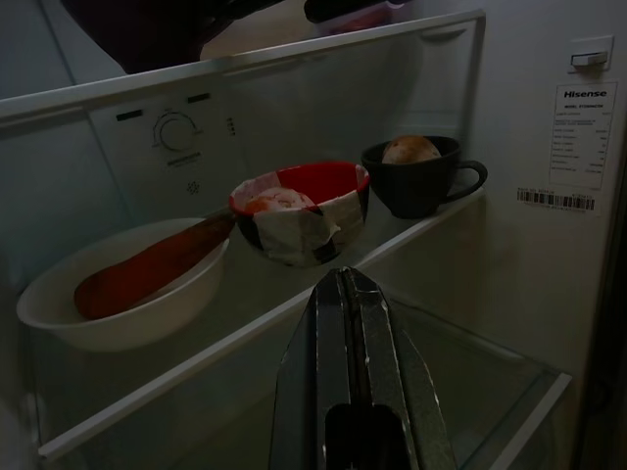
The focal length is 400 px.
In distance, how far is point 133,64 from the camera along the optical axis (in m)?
0.238

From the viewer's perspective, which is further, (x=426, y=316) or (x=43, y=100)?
(x=426, y=316)

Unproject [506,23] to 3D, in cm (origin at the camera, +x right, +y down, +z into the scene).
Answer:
(17.3, -19.2, 36.2)

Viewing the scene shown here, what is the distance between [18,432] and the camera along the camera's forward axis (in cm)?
22.4

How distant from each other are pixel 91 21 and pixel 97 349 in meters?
0.201

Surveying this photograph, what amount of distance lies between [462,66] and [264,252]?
28.0cm

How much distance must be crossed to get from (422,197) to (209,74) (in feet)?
0.745

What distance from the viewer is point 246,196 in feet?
1.213

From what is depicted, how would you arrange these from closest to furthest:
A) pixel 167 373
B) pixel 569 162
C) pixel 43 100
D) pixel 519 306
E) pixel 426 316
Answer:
pixel 43 100 < pixel 167 373 < pixel 569 162 < pixel 519 306 < pixel 426 316

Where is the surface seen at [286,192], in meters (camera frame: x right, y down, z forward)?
(-0.028, -0.038, 0.368)

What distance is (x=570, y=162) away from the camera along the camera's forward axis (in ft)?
1.193

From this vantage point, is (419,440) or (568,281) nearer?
(419,440)

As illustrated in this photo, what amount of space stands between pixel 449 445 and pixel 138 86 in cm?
21.9

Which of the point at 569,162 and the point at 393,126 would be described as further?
the point at 393,126

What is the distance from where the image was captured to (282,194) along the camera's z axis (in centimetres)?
36.3

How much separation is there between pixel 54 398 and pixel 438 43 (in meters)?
0.461

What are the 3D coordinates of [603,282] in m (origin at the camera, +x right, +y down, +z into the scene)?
(0.280, 0.048, 0.385)

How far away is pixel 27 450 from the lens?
0.222 metres

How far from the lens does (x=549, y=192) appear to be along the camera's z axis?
0.388 meters

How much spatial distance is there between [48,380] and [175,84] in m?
0.227

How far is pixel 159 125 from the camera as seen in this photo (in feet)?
1.715

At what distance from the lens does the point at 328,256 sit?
0.327 m

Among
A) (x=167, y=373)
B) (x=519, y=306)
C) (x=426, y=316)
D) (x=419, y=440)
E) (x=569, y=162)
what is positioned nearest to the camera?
(x=419, y=440)
